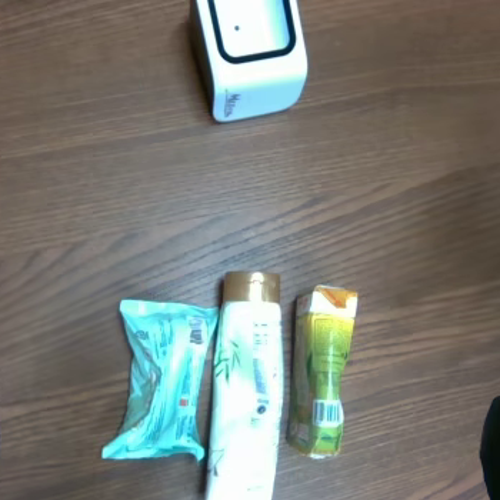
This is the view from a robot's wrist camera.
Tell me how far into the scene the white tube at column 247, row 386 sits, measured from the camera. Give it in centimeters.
37.0 centimeters.

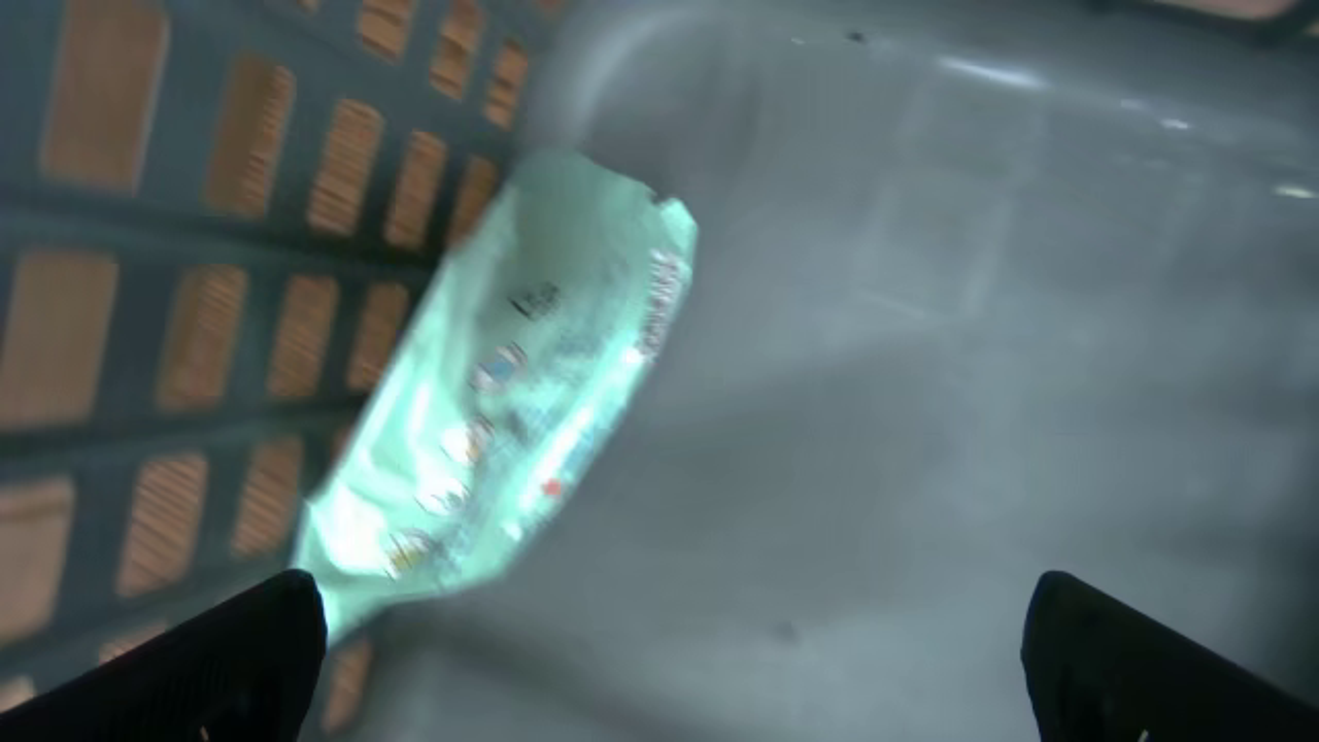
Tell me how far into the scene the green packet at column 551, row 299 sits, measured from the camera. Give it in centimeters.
16.5 centimeters.

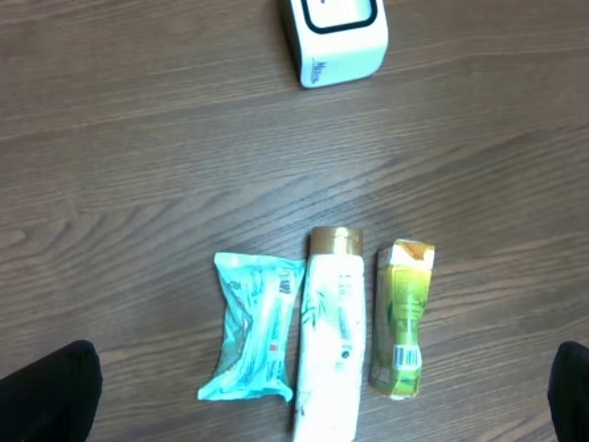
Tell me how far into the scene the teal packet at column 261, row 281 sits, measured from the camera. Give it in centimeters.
38.3 centimeters.

